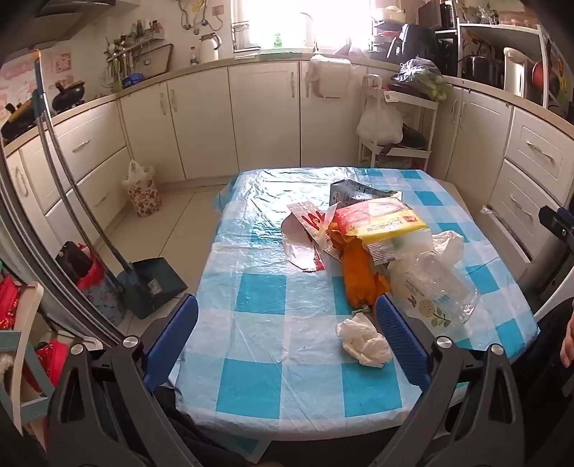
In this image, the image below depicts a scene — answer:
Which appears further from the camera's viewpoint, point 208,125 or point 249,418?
point 208,125

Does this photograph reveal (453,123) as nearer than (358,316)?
No

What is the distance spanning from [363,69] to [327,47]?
1.855 feet

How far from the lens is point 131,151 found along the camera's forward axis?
1.124 metres

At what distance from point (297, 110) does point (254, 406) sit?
1.209 metres

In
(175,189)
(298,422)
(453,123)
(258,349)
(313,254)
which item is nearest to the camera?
(298,422)

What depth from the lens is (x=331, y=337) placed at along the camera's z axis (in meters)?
0.204

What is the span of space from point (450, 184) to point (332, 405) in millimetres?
1089

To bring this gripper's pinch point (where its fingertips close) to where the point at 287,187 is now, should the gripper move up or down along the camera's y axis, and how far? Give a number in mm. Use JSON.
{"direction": "up", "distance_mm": 128}

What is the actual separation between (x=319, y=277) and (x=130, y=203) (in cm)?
145.1

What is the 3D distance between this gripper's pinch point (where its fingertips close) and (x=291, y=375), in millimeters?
104

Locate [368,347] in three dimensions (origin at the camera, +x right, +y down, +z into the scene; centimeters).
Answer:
(7.7, 10.6, 17.7)

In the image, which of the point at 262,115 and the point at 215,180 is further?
the point at 215,180

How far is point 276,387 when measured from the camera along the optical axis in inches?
6.40

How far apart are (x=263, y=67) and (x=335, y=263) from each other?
108.9cm

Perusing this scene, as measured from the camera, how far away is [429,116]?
878mm

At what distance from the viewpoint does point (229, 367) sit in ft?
0.580

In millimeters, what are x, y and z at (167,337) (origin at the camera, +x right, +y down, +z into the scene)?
(-49, 43, 75)

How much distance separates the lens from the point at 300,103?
3.346 ft

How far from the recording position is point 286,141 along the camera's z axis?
45.90 inches

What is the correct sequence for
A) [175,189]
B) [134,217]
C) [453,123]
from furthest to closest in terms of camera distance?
[175,189] → [134,217] → [453,123]

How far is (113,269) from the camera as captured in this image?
836 mm

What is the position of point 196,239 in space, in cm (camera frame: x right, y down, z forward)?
(-42.5, 2.7, 99.1)

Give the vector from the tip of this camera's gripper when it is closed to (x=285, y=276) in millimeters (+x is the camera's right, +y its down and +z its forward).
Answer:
(0, 18, 140)

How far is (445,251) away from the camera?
0.232 meters

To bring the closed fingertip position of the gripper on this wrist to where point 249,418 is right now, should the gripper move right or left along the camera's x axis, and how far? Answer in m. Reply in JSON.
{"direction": "left", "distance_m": 0.031}

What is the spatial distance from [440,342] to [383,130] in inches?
40.39
